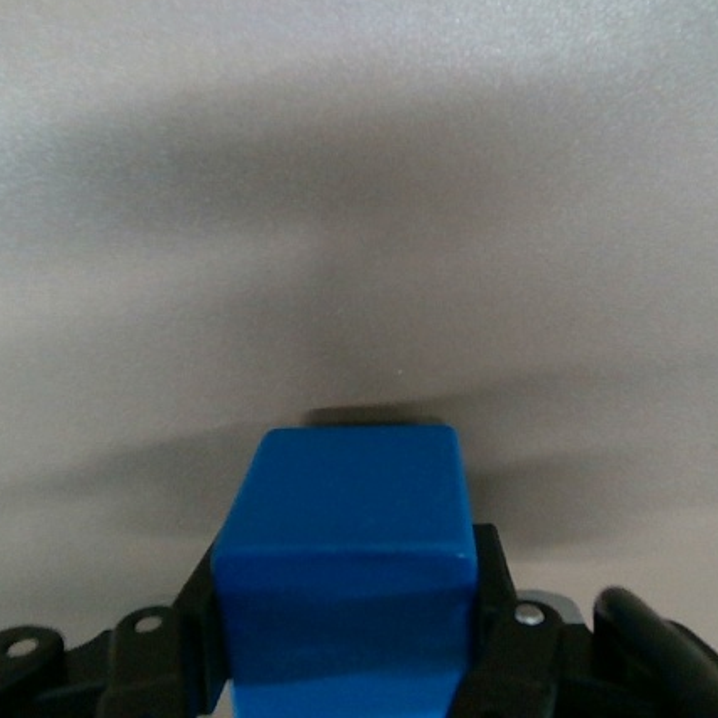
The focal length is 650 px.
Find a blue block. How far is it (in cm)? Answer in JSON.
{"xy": [345, 559], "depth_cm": 11.7}
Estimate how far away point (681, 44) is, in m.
0.132
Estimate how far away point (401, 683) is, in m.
0.124
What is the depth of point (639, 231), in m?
0.146
